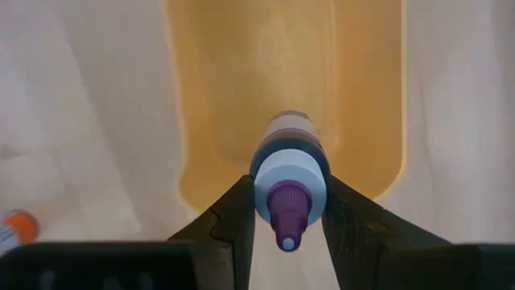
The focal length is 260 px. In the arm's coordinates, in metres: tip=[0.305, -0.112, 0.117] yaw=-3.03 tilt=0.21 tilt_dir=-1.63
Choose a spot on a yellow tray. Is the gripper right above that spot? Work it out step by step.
Yellow tray: pixel (274, 55)
Going straight down, the gripper lands at: (281, 188)
Error right in the picture ~ 0.008 m (measured in the arm's xy plane; from this camera angle, the point appears left of the landing spot)
Error up in the picture ~ 0.075 m
Picture right, in the arm's axes = (cos(yaw), sin(yaw)) = (cos(-3.03), sin(-3.03)) = (-0.994, -0.111)
Picture up, in the arm's axes = (-sin(yaw), cos(yaw)) = (0.111, -0.994)
Move = error right * picture right + error up * picture up = 0.008 * (-0.994, -0.111) + 0.075 * (0.111, -0.994) = (0.000, -0.075) m
New position = tip + move = (0.305, -0.112) + (0.000, -0.075) = (0.305, -0.187) m
Distance to move = sqrt(0.000**2 + (-0.075)**2) = 0.075 m
Lined up (within 0.02 m)? 0.075 >= 0.02, so no
